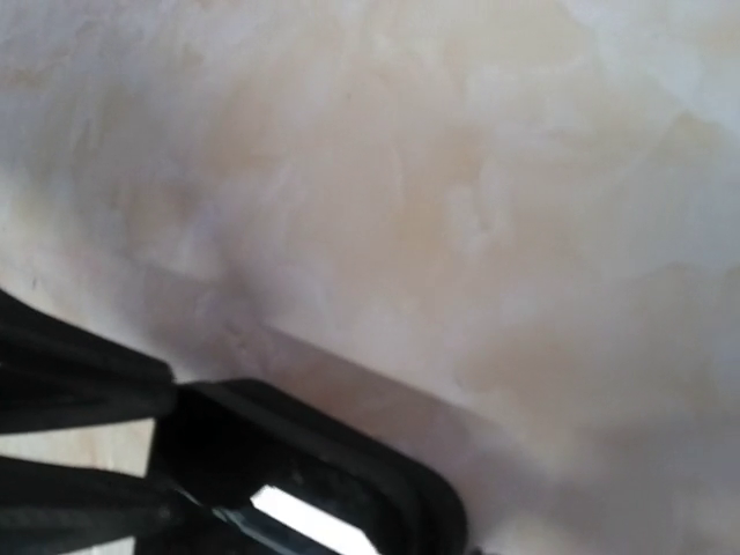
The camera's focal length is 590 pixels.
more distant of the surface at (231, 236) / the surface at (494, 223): the surface at (231, 236)
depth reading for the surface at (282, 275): 0.146 m
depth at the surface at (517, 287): 0.116 m
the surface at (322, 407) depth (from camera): 0.137 m
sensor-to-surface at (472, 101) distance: 0.124 m
